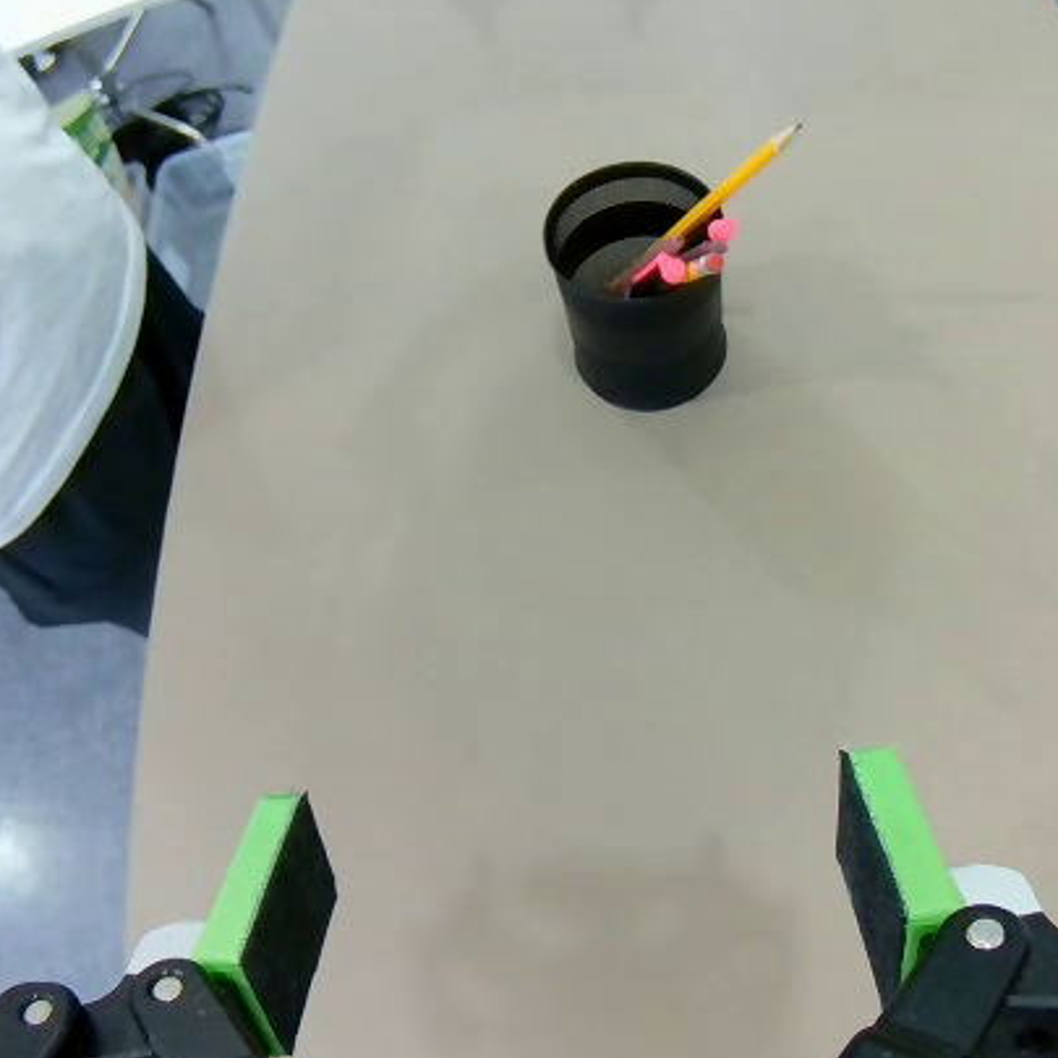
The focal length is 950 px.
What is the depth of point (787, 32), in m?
0.58
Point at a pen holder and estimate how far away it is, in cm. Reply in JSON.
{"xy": [646, 348], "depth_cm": 43.7}
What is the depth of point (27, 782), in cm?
151.8
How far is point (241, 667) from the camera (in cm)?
47.8
